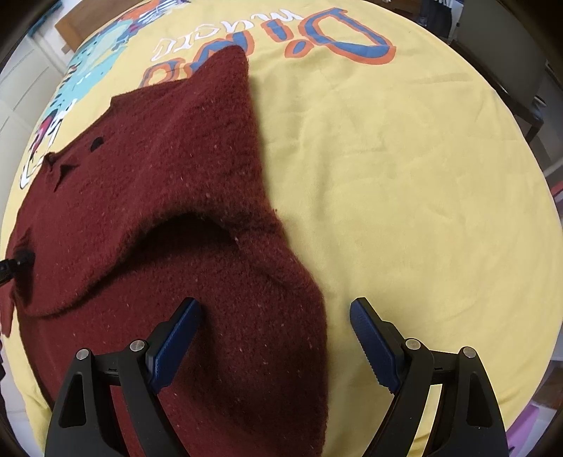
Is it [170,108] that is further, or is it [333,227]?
[170,108]

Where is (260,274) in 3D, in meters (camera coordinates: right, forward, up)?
(-0.009, 0.122, -0.019)

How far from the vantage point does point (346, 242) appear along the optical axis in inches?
4.92

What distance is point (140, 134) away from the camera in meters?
0.154

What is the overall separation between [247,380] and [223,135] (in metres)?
0.153

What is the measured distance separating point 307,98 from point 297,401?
0.717ft

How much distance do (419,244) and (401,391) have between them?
0.100m

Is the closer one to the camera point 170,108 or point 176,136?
point 176,136

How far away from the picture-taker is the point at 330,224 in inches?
5.04

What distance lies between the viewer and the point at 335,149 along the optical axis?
0.139 meters

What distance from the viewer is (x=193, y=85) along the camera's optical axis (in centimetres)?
15.0

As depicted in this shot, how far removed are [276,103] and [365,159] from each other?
86 millimetres

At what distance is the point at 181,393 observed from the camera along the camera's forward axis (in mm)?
109

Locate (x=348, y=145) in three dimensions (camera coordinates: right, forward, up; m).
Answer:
(0.051, 0.139, 0.067)

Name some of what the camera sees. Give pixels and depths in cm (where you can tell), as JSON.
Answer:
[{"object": "yellow cloth", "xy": [405, 169], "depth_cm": 13.0}, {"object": "dark chair", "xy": [528, 91]}]

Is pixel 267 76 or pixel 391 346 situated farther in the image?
pixel 267 76

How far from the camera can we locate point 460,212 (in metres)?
0.118

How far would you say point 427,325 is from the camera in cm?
10.7
